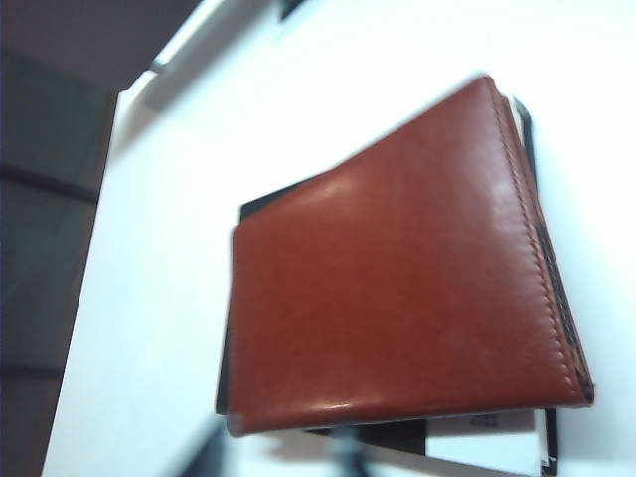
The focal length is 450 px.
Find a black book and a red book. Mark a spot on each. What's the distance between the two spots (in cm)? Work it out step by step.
Black book: pixel (393, 436), depth ~ 23.1 cm
Red book: pixel (397, 298), depth ~ 22.1 cm
Difference in the image plane ~ 7.1 cm
Depth difference = 23.1 - 22.1 = 1.0 cm
Distance = sqrt(difference in the image plane**2 + depth difference**2) = sqrt(7.1**2 + 1.0**2) = 7.2 cm
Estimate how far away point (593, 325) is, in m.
0.20
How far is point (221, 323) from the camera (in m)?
0.42
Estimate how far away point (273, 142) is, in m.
0.43
